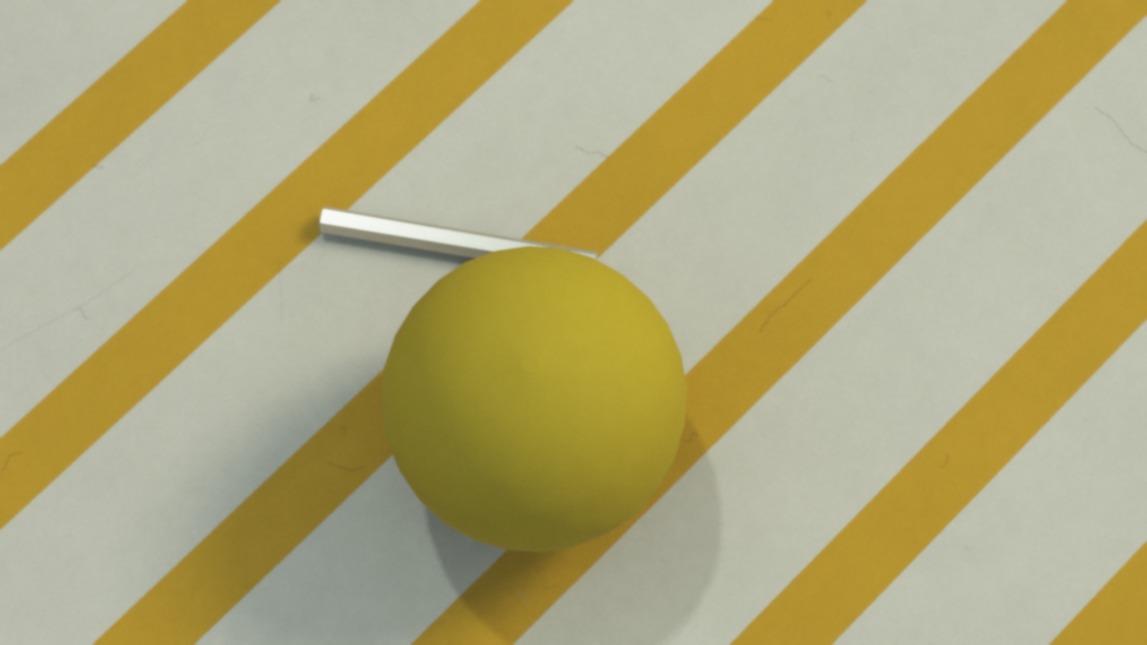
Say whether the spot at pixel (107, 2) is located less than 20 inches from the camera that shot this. Yes.
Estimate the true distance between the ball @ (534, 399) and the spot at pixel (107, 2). 4.7 inches.
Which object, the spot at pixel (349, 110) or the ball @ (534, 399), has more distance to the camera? The spot at pixel (349, 110).
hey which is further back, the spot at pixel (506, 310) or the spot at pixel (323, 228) The spot at pixel (323, 228).
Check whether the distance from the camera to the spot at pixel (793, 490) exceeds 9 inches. Yes.
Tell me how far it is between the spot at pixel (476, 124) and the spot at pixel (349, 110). 0.9 inches.
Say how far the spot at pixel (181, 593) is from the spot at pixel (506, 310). 3.1 inches.
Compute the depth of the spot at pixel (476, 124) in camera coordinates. 13.4 inches.
